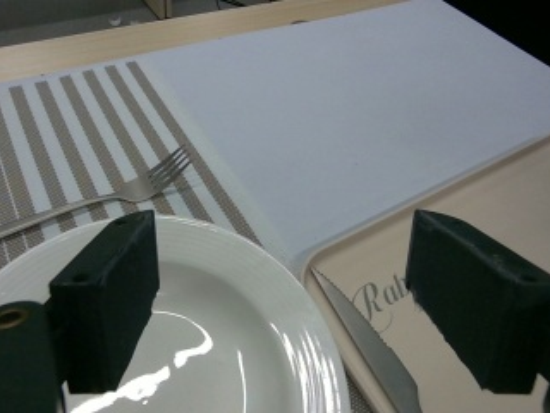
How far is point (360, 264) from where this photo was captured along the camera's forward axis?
0.933ft

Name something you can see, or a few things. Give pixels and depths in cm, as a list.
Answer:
- plate (232, 343): 22.4 cm
- knife (365, 343): 24.5 cm
- fork (61, 210): 26.5 cm

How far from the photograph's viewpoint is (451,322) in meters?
0.084

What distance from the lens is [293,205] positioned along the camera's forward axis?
0.311 meters

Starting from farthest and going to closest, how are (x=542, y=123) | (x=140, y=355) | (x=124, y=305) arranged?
(x=542, y=123) > (x=140, y=355) > (x=124, y=305)

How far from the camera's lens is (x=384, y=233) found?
1.002 ft

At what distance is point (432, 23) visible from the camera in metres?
0.566

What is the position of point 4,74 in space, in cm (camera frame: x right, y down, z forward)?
(-27.7, -13.5, 36.2)

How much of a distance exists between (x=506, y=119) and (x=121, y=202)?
42.5cm

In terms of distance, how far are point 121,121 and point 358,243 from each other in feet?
0.775

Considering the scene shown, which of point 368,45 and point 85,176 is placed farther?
point 368,45

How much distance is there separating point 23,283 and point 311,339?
16.6 cm

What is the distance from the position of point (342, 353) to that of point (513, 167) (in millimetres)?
276

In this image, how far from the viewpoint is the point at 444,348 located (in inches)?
10.07

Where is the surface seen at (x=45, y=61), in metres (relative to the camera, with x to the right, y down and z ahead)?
(-0.248, -0.157, 0.387)

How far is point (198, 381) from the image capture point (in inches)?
8.35

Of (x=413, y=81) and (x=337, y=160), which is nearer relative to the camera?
(x=337, y=160)

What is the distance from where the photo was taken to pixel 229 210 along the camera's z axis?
11.69 inches
